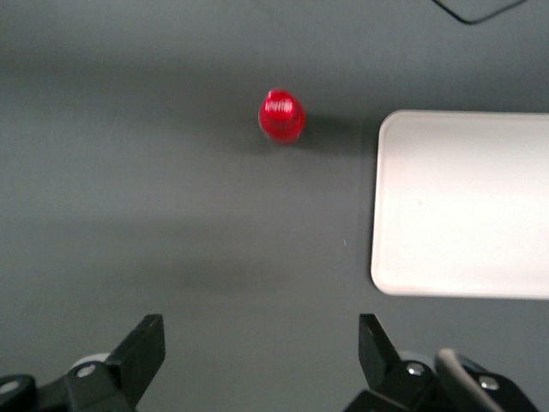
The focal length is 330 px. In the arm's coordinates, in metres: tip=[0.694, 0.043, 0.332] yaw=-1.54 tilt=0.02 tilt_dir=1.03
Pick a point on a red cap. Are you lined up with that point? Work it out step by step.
Red cap: pixel (280, 112)
Going straight down, the gripper lands at: (277, 216)
Error right in the image ≈ 0.010 m
Error up in the image ≈ 0.122 m
Image right, in the arm's axes = (cos(yaw), sin(yaw)) = (cos(-1.54), sin(-1.54)) = (0.031, -1.000)
Image up, in the arm's axes = (-sin(yaw), cos(yaw)) = (1.000, 0.031)
Move = error right × image right + error up × image up = 0.010 × (0.031, -1.000) + 0.122 × (1.000, 0.031) = (0.122, -0.006) m
Goal = tip + move = (0.694, 0.043) + (0.122, -0.006) = (0.816, 0.037) m
Length of the move = √(0.122² + (-0.006)²) = 0.122 m
Lined up (within 0.02 m)? 0.122 ≥ 0.02, so no
